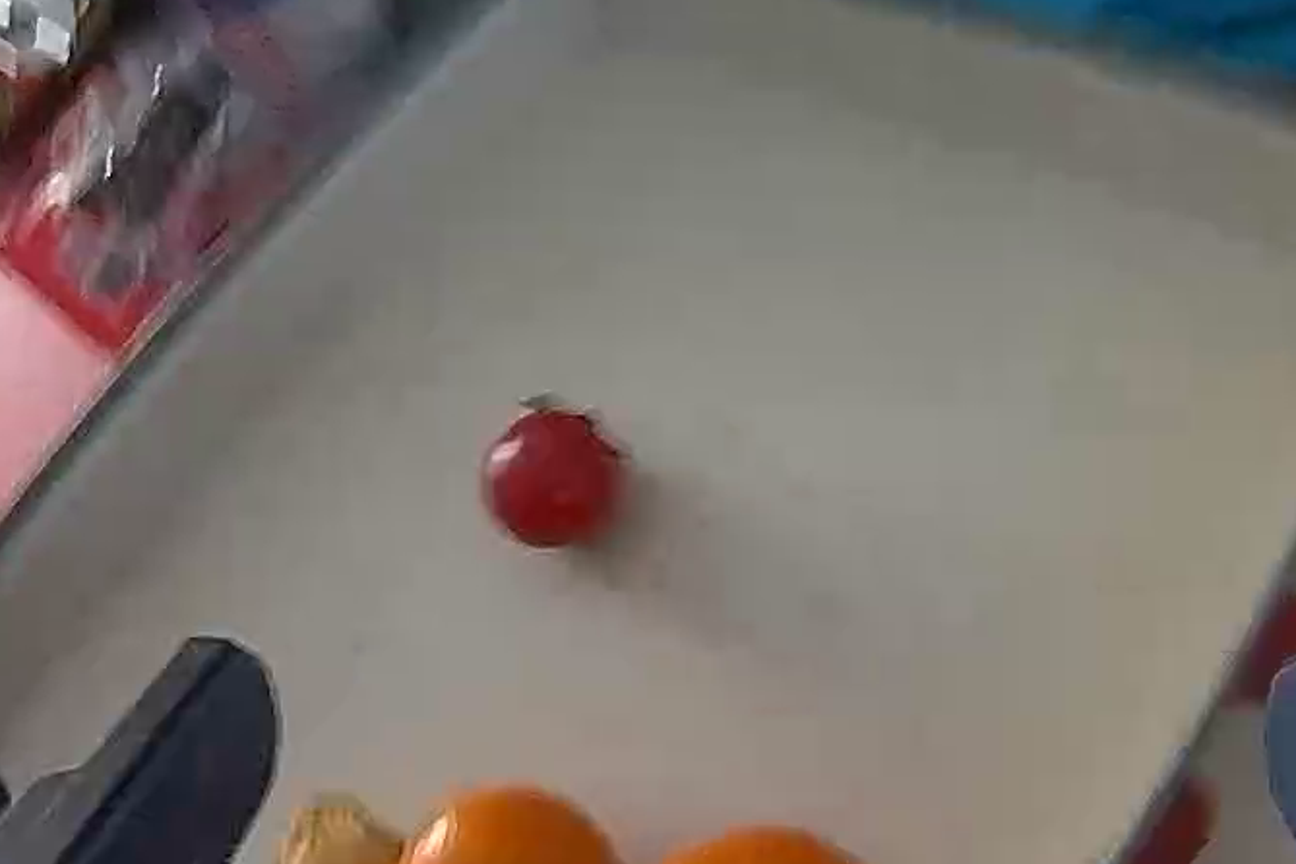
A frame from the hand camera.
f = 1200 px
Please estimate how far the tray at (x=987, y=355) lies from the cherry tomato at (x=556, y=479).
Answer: 2.9 inches
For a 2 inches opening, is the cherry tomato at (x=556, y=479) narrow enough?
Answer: yep
